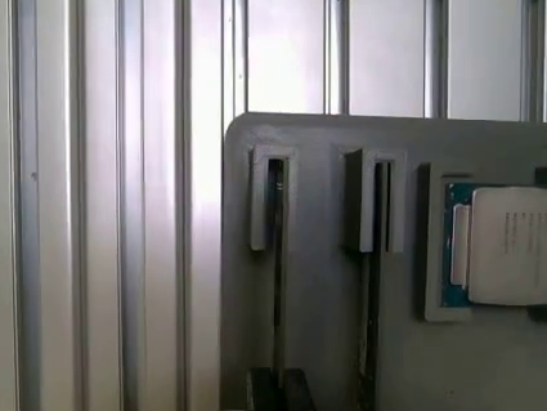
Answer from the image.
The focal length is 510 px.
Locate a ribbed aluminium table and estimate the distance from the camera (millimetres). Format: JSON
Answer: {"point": [85, 237], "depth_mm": 190}
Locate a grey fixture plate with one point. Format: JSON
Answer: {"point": [328, 331]}
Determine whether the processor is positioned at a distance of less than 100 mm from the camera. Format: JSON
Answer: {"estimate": false}
